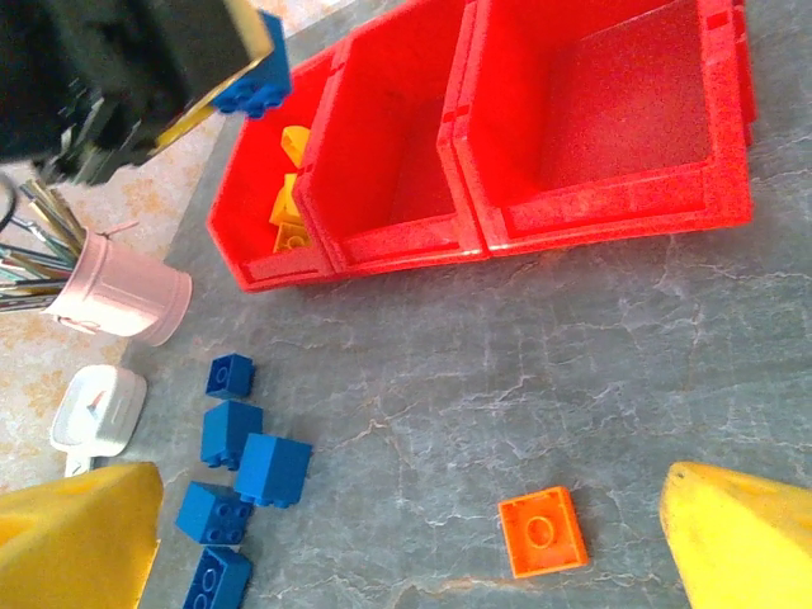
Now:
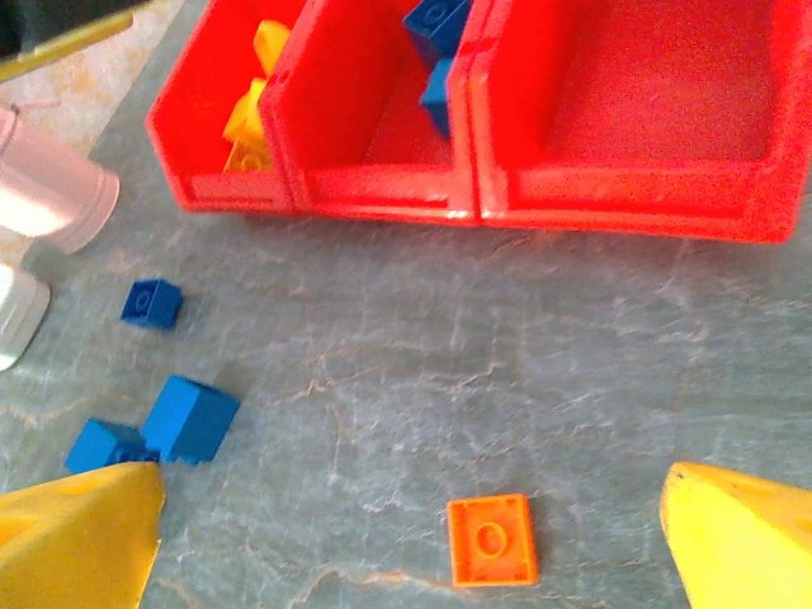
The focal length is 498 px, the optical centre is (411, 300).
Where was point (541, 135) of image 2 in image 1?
[532, 171]
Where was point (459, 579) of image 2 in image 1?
[518, 571]
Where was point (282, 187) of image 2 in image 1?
[322, 257]
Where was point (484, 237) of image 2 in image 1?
[499, 268]
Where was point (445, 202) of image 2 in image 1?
[457, 244]
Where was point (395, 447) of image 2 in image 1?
[449, 465]
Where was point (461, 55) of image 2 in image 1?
[444, 123]
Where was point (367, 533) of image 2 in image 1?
[436, 546]
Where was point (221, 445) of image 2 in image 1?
[302, 490]
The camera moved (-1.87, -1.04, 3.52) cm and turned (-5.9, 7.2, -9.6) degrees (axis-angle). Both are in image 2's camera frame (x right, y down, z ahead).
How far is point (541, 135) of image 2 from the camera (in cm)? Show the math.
Same point in image 1: (532, 171)
Lens distortion: small
With the camera's turn undone = (532, 171) rotated by (5.9, -7.2, 9.6) degrees = (494, 136)
Parallax in x = 494 − 541 = -47 px
Pixels from centre = 494 − 411 = 83 px
Depth = (focal length × move right − pixels from centre × move ahead) / parallax = (498 × (-1.87) − 83 × 3.52) / (-47) = (-931.26 − 292.16) / (-47) = -1223.42 / (-47) = 26.0 cm
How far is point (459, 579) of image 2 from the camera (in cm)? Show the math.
Same point in image 1: (518, 571)
Lens distortion: small
With the camera's turn undone = (518, 571) rotated by (5.9, -7.2, 9.6) degrees = (411, 513)
Parallax in y = 513 − 579 = -66 px
Pixels from centre = 513 − 300 = 213 px
Depth = (focal length × move down − pixels from centre × move ahead) / parallax = (498 × (-1.04) − 213 × 3.52) / (-66) = (-517.92 − 749.76) / (-66) = -1267.68 / (-66) = 19.2 cm
